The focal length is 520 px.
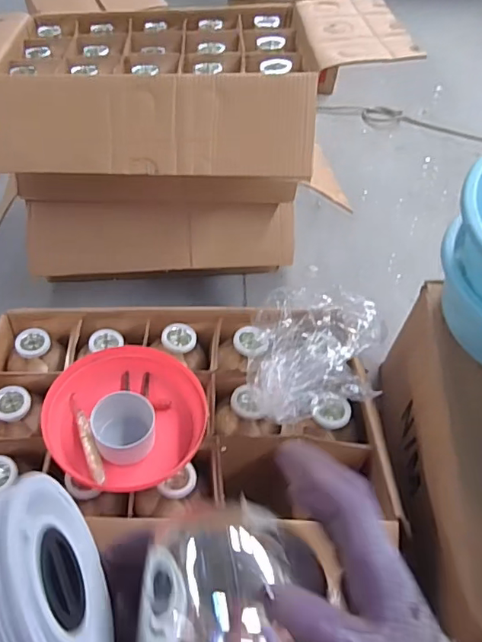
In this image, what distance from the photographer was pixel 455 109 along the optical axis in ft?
6.831

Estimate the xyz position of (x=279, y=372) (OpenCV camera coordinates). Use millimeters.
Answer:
(44, 72, 749)

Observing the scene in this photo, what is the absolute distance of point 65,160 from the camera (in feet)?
2.881

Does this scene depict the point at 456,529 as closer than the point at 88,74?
Yes

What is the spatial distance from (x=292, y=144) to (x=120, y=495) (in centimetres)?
64.0

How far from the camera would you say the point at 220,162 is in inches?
36.00

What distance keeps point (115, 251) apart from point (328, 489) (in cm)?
88.9

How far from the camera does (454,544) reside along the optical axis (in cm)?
70.3

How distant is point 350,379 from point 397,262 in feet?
2.410

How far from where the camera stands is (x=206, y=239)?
1.126 metres

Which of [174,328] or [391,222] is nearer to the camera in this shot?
[174,328]

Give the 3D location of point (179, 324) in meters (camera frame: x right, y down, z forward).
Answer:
(-0.113, 0.005, 0.873)

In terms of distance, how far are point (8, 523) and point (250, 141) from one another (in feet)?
2.587

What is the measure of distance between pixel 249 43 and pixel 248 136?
10.59 inches

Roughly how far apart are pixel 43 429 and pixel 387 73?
6.047 ft

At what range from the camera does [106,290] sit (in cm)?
125.6

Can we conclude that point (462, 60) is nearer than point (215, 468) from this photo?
No

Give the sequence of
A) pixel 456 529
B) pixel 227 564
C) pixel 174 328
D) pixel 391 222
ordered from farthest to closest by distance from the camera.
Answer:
1. pixel 391 222
2. pixel 174 328
3. pixel 456 529
4. pixel 227 564

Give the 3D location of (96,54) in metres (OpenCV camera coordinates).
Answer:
(-0.300, -0.538, 1.016)

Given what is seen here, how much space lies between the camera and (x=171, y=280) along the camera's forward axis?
1276 mm

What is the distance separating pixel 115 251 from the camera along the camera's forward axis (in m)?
1.095

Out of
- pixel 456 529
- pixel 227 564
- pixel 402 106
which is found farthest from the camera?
pixel 402 106

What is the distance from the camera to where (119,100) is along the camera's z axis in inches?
35.23
